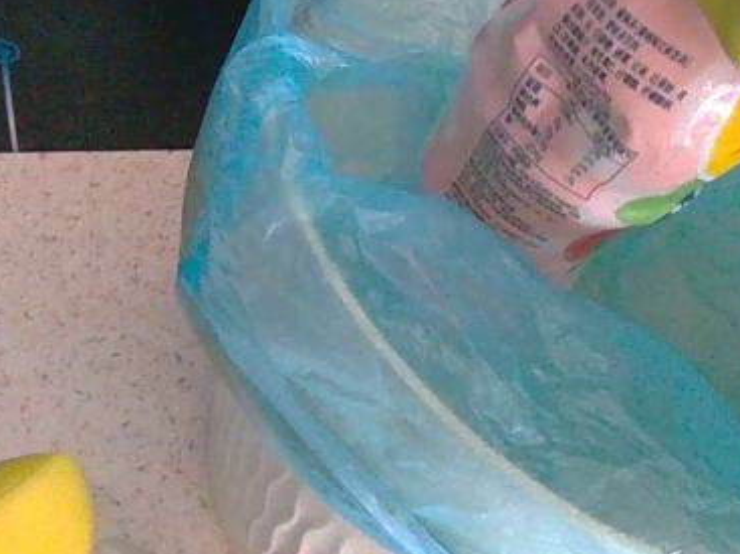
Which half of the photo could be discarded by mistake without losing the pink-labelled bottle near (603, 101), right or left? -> left
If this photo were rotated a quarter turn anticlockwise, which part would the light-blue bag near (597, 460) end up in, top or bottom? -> top
